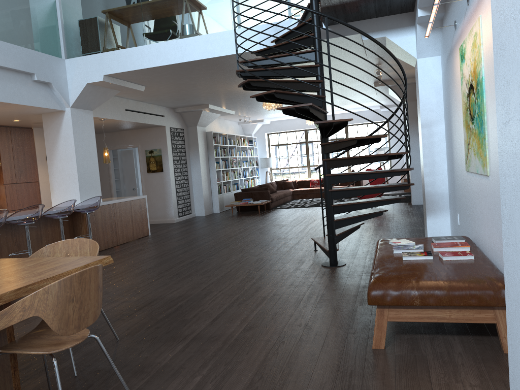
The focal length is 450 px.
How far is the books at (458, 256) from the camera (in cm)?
347.1
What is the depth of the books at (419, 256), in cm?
357.7
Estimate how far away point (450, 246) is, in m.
3.766
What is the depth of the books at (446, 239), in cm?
408.8
